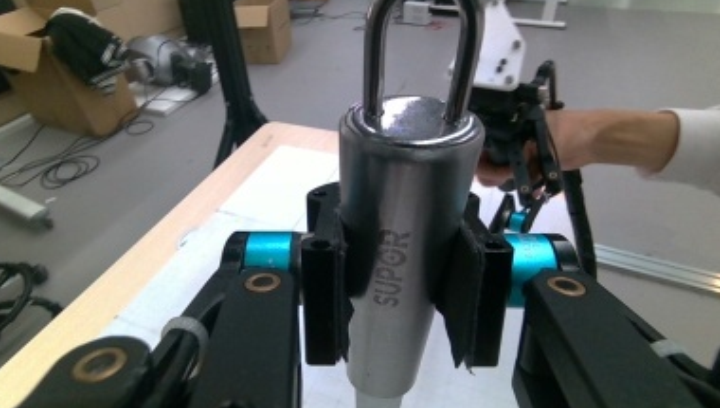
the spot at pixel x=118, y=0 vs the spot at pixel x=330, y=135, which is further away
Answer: spot at pixel x=118, y=0
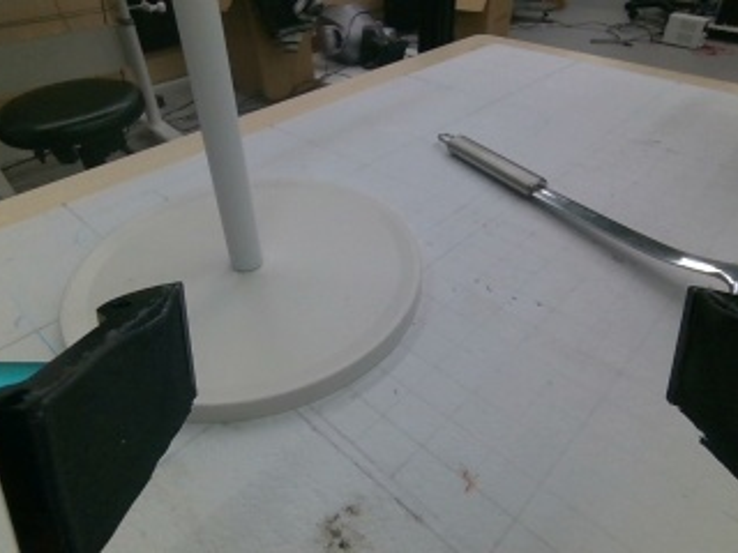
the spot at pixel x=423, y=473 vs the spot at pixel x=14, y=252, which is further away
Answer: spot at pixel x=14, y=252
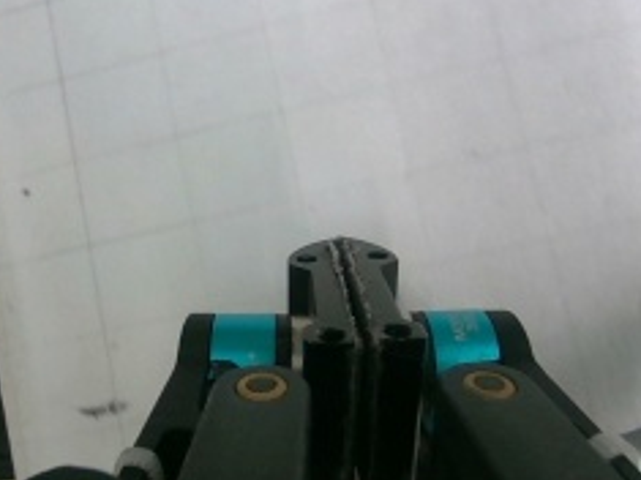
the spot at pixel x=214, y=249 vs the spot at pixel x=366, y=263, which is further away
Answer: spot at pixel x=214, y=249
